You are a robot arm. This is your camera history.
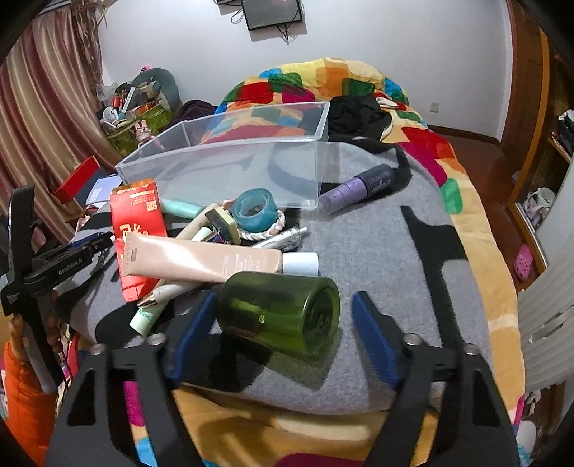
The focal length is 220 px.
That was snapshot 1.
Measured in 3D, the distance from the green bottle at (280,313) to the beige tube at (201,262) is three inches.
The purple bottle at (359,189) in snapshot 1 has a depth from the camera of eight inches.
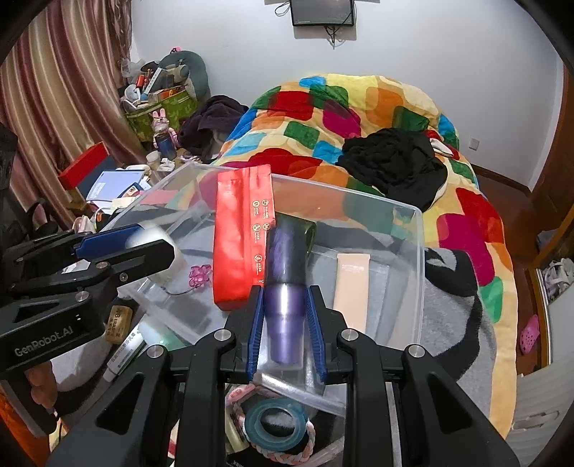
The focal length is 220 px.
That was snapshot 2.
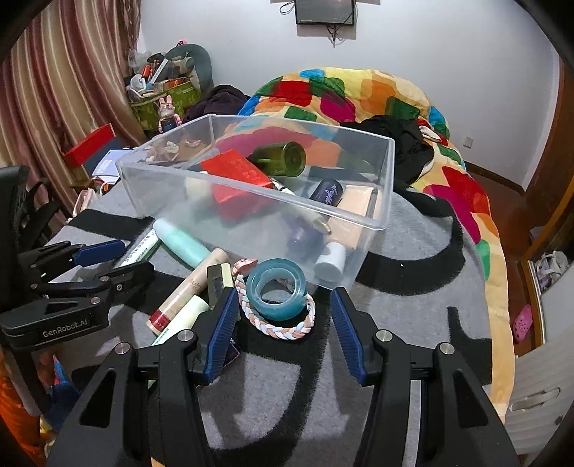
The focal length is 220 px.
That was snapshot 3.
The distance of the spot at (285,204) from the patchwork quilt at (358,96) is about thirty-two inches.
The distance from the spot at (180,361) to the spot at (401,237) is eight inches.
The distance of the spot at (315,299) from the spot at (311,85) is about thirty-two inches.
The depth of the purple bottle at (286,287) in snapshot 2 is four inches.
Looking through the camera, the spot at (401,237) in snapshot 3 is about eight inches away.
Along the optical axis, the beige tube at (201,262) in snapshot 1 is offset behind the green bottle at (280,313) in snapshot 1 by two inches.
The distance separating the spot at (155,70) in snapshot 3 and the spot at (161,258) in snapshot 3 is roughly eighty inches.
